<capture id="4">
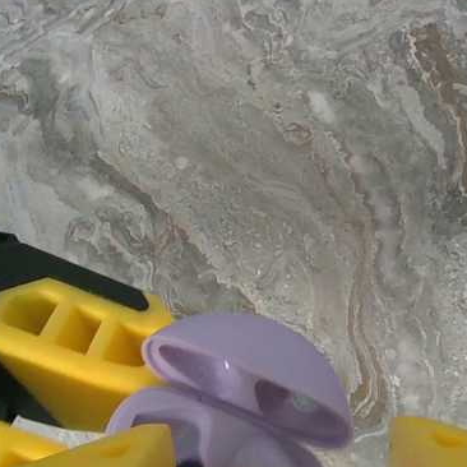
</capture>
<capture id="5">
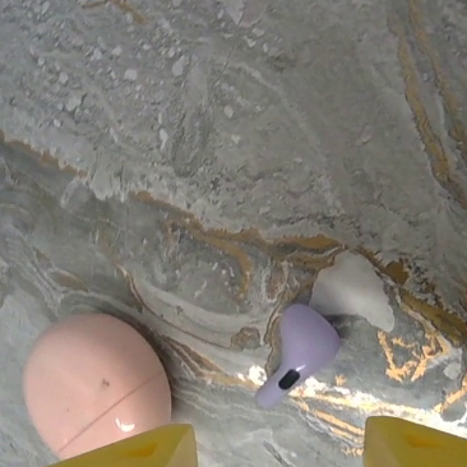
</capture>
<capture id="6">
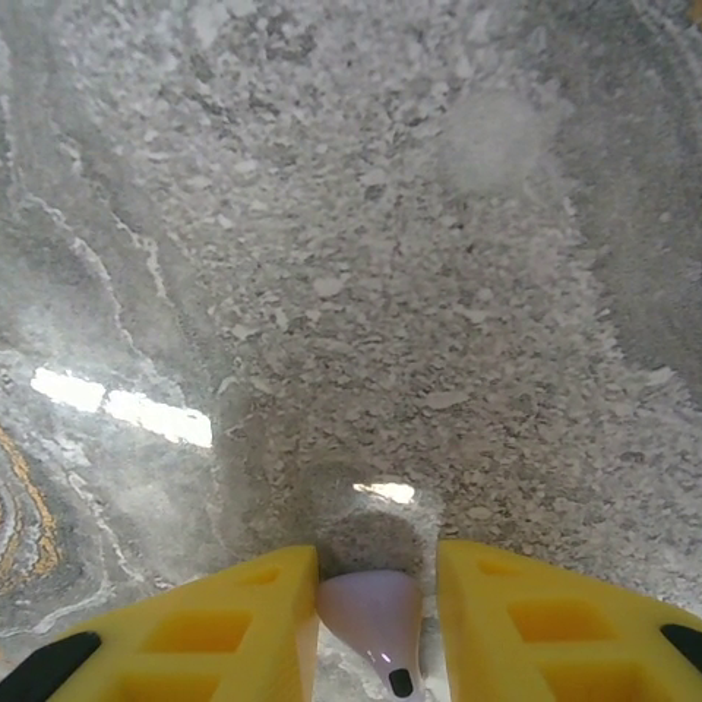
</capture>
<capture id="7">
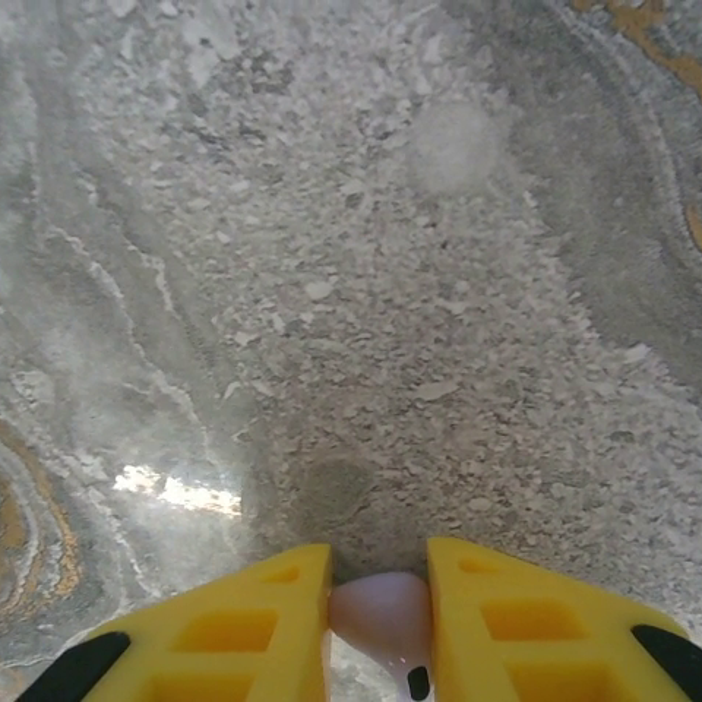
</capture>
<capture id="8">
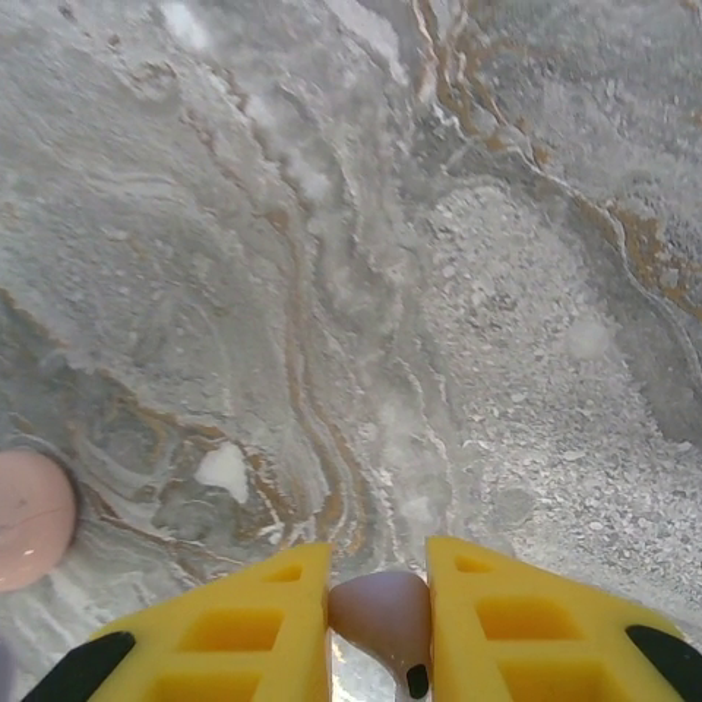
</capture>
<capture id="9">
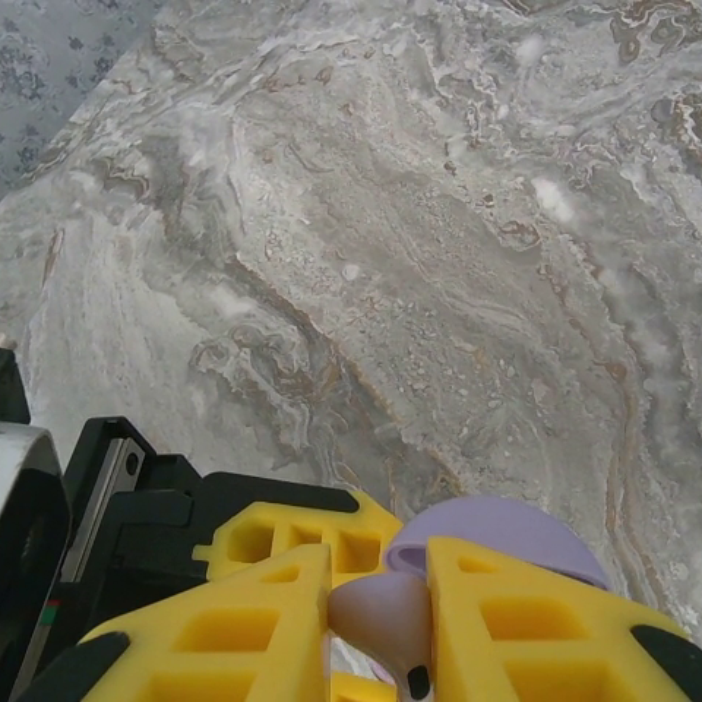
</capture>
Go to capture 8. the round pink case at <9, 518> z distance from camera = 197 mm.
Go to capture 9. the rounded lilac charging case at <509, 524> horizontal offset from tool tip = Right: 28 mm.
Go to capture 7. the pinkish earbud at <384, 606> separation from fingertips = 9 mm.
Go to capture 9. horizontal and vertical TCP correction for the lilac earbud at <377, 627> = Left: 0 mm; down: 2 mm.
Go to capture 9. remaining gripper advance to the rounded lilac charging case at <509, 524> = 23 mm.
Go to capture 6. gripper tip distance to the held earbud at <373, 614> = 8 mm.
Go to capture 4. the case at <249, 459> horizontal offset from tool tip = Left: 6 mm.
